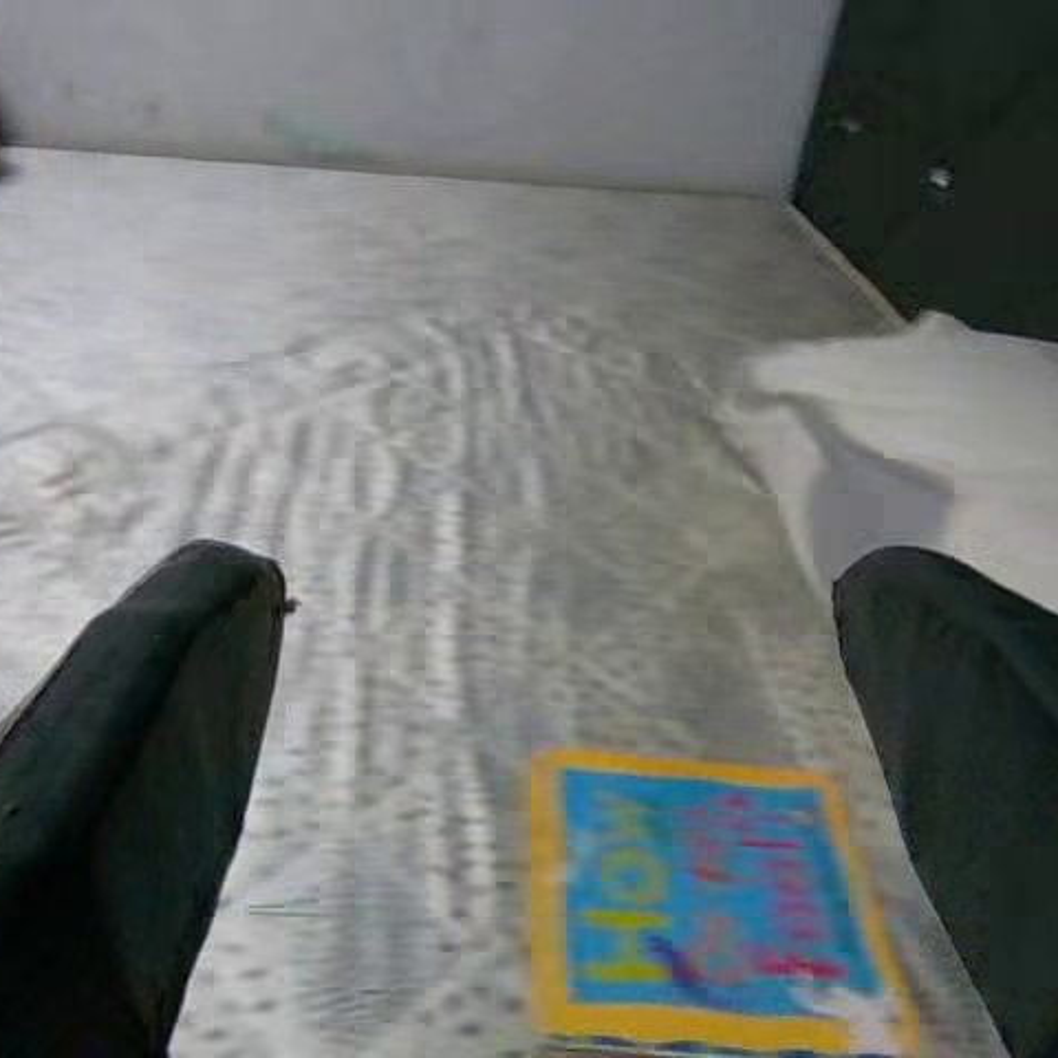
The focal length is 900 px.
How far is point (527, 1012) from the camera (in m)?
0.431
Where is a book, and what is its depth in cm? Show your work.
Location: (704, 924)
Edges: (532, 897), (883, 907)
Apparent size = √((883 − 532)² + (907 − 897)²) = 351 px
Physical size ≈ 19.4 cm
Distance from the camera = focal length × physical size ÷ apparent size = 900 × 19.4 ÷ 351 = 49.7 cm
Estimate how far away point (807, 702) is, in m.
0.620
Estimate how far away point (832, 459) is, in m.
0.674
